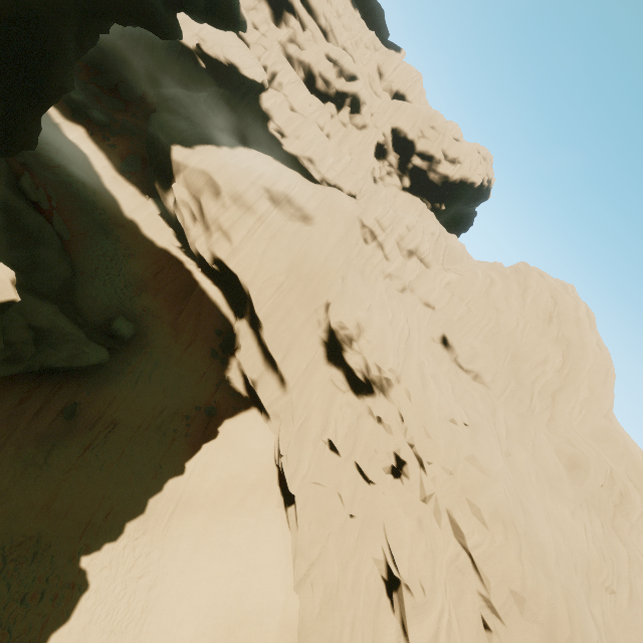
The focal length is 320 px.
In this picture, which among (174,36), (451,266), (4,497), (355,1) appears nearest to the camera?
(4,497)

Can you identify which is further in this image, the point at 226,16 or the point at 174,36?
the point at 226,16

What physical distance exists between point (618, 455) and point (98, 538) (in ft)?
99.2

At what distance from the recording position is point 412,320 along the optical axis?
25.3 meters

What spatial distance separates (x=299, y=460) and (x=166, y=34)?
21398mm

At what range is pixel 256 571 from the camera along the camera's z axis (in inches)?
625

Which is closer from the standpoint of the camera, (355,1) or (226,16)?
(226,16)

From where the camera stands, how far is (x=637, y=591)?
17.0 meters

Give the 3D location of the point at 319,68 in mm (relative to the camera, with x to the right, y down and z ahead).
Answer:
(-151, -25371, 32281)

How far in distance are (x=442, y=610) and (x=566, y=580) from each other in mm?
6640

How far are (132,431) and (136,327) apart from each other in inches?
237

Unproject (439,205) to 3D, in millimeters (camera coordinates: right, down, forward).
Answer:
(14676, -14426, 39969)

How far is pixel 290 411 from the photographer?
68.4 ft

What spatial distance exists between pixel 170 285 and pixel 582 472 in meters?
29.8

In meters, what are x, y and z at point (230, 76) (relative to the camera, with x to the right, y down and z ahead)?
(-7.41, -19.93, 26.19)

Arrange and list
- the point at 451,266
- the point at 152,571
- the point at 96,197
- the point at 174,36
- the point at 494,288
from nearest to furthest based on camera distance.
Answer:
the point at 174,36, the point at 152,571, the point at 96,197, the point at 494,288, the point at 451,266

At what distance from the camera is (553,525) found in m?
17.7

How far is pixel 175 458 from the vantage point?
1806cm

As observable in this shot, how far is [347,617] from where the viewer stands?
14930mm

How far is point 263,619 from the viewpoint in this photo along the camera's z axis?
14.5 meters

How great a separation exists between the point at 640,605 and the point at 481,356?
48.7 ft

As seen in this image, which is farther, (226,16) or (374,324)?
(374,324)

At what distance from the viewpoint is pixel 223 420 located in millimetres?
20781
